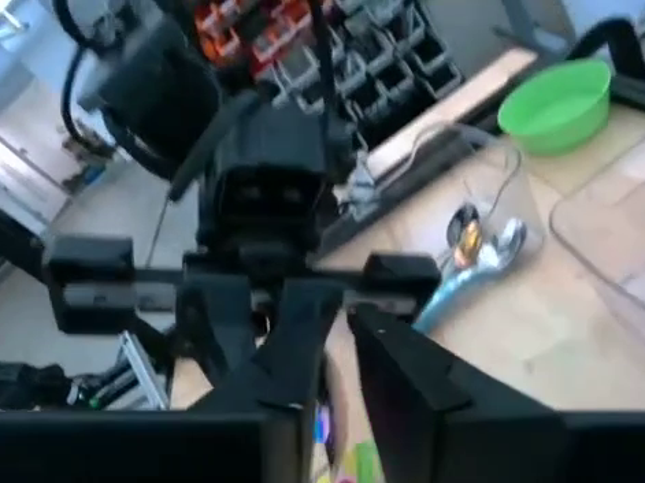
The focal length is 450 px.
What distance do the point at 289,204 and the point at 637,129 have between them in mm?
460

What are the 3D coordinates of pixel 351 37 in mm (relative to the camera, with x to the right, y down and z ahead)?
(129, -939, 2053)

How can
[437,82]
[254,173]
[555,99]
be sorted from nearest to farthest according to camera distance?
[254,173] < [555,99] < [437,82]

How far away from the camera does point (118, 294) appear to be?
0.196 metres

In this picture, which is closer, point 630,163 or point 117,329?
point 117,329

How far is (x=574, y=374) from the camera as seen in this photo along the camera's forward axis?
363 mm

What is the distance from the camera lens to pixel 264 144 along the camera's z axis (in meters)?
0.182

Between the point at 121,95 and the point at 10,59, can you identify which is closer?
the point at 121,95

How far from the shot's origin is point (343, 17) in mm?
1995

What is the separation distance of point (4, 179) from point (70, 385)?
5.037 metres

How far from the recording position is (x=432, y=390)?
0.064 m

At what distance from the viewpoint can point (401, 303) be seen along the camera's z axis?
23.1cm

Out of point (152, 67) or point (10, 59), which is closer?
point (152, 67)

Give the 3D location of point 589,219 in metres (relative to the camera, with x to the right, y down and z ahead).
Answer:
(0.261, -0.021, 0.451)

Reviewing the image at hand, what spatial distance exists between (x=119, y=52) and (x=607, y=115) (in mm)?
521

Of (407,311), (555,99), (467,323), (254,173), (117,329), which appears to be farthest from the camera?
(555,99)

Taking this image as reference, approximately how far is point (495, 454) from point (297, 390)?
0.027 meters

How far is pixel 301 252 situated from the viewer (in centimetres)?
21.9

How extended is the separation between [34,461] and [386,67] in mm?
2268

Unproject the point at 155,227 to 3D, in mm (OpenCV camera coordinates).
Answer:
(-1420, -116, 3673)

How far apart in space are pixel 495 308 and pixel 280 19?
75.82 inches

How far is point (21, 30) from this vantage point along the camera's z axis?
4261mm

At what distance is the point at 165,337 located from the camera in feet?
2.396
